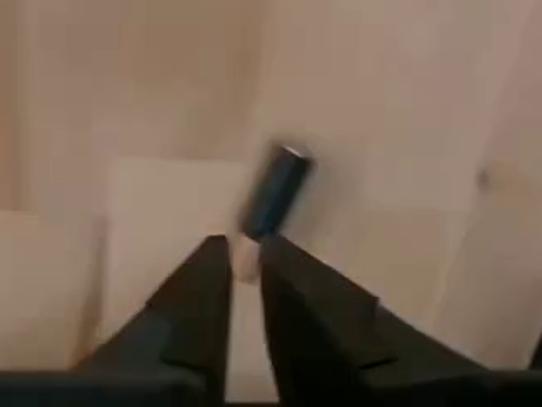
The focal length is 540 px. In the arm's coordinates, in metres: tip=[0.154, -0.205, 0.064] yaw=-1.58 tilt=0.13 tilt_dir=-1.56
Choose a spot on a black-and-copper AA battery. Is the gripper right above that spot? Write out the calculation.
Black-and-copper AA battery: pixel (289, 164)
Where the gripper would land: (203, 147)
Offset right in the picture ≈ 0.028 m
Offset up in the picture ≈ -0.005 m
Picture right, in the arm's axes = (cos(yaw), sin(yaw)) = (cos(-1.58), sin(-1.58)) = (-0.009, -1.000)
Picture up, in the arm's axes = (-sin(yaw), cos(yaw)) = (1.000, -0.009)
Move = offset right × picture right + offset up × picture up = 0.028 × (-0.009, -1.000) + (-0.005) × (1.000, -0.009) = (-0.005, -0.028) m
Target = tip + move = (0.154, -0.205) + (-0.005, -0.028) = (0.149, -0.233) m
Distance to move = √((-0.005)² + (-0.028)²) = 0.028 m
Lined up (within 0.02 m)? 0.028 ≥ 0.02, so no
